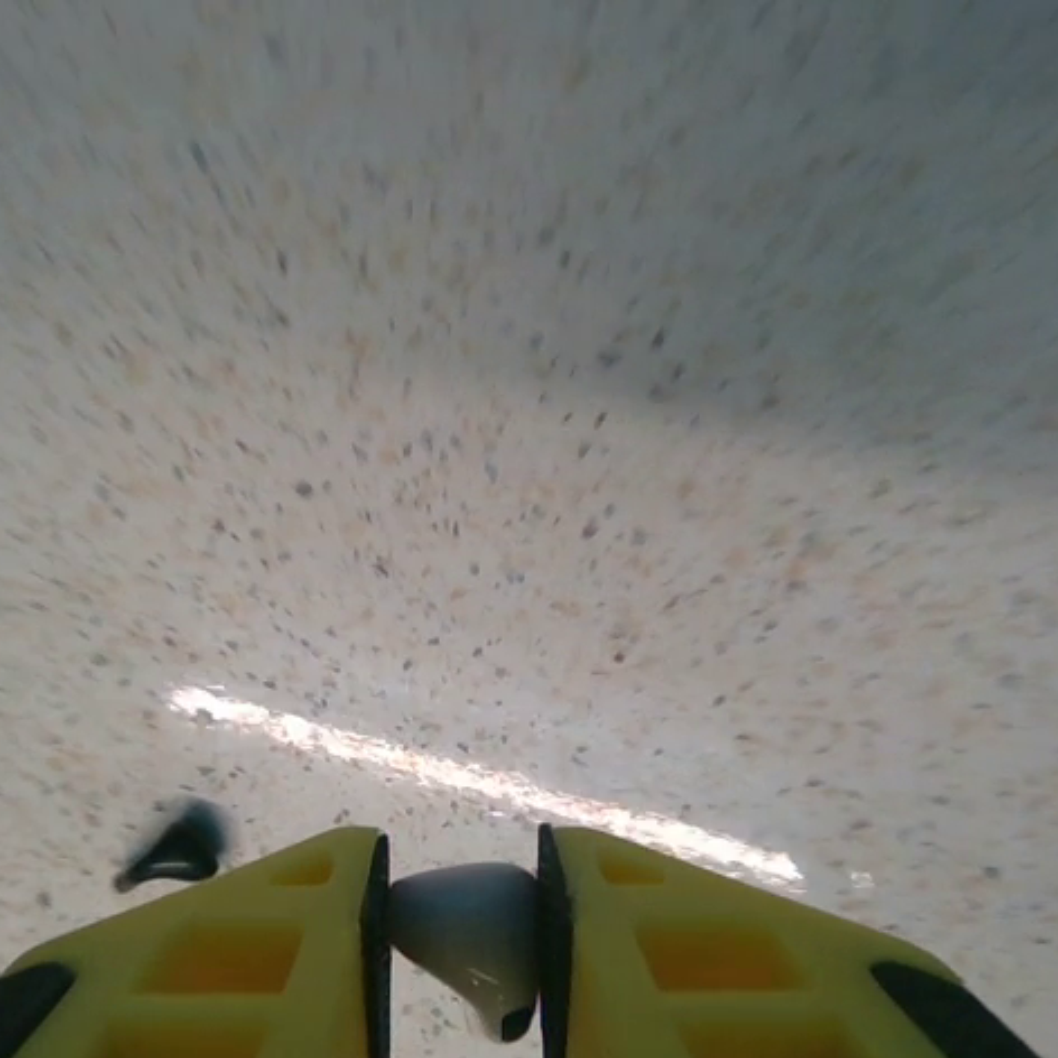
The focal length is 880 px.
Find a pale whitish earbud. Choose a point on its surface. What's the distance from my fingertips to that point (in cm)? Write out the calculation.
Where the fingertips would meet: pixel (464, 873), depth ≈ 9.3 cm
Pale whitish earbud: pixel (460, 920), depth ≈ 8.3 cm
Forward = object depth - fingertip depth = 8.3 - 9.3 = -1.0 cm
Right of the fingertips ≈ -0.1 cm
Down from the fingertips ≈ 0.1 cm
Total distance = √(forward² + right² + down²) = √((-1.0)² + (-0.1)² + 0.1²) = 1.0 cm
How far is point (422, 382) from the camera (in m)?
0.183
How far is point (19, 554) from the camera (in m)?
0.215
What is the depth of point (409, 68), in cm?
17.2
